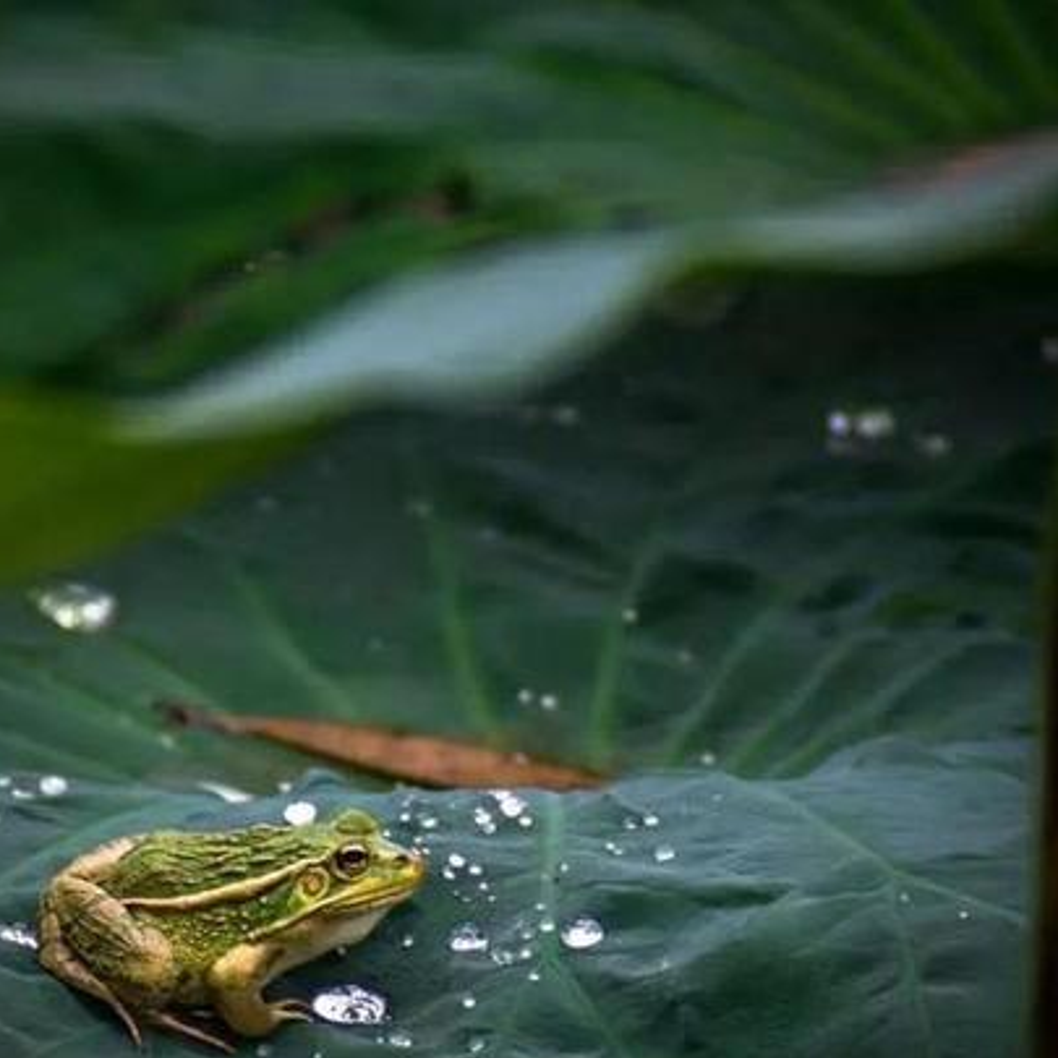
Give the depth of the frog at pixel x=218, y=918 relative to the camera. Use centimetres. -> Maybe 58.7 centimetres.
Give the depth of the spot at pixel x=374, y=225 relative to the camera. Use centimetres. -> Maybe 41.1 centimetres.
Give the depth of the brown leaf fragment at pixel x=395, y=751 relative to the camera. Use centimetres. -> Maybe 62.7 centimetres.
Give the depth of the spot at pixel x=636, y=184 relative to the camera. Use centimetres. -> Maybe 40.5 centimetres.
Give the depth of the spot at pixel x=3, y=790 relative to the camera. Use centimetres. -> Maybe 59.3 centimetres.
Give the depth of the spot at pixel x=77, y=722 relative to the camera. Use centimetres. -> Maybe 62.3 centimetres.
